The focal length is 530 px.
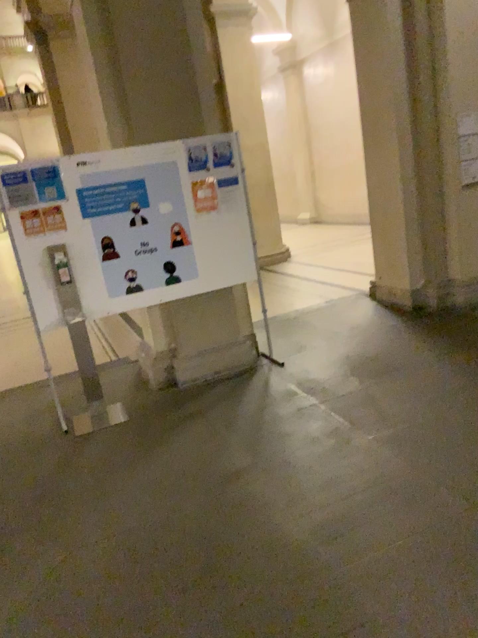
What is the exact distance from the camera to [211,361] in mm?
4512

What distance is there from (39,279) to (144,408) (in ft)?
4.10

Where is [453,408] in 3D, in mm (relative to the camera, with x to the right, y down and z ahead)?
(1335, 599, 3273)

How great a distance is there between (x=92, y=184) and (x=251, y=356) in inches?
76.7

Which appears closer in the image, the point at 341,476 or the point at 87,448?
the point at 341,476

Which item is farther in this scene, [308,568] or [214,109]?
[214,109]

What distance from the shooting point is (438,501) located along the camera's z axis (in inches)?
96.3

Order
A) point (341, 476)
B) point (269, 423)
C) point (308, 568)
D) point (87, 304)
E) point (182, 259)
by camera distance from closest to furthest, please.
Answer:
point (308, 568), point (341, 476), point (269, 423), point (87, 304), point (182, 259)

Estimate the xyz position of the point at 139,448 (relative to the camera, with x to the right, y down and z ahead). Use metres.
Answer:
(-0.64, 0.89, 3.45)

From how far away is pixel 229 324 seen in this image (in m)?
4.57

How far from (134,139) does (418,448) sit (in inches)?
115

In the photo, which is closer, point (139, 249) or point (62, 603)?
point (62, 603)

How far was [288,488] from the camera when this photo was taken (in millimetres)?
2742

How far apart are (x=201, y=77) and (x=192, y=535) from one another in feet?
10.9

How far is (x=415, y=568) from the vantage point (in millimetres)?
2080

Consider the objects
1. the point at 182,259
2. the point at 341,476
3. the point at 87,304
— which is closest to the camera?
the point at 341,476

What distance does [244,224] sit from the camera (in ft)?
14.5

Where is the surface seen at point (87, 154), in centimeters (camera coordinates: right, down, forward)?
(-110, -115, 385)

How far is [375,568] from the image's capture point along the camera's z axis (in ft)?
6.93

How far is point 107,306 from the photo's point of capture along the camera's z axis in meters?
4.04

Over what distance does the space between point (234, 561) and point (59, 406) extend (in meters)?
2.55

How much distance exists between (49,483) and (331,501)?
5.60ft

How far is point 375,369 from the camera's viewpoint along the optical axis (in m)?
4.07
